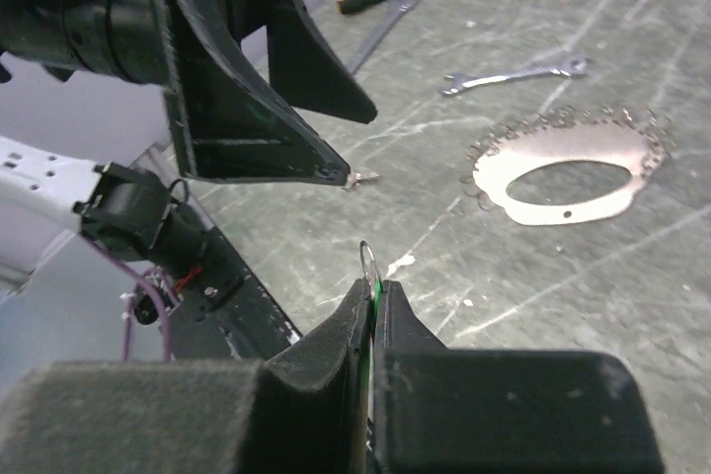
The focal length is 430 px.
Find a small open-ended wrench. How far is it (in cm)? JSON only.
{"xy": [571, 68], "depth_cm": 47.6}
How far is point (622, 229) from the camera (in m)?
0.370
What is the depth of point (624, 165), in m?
0.397
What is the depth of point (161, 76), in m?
0.222
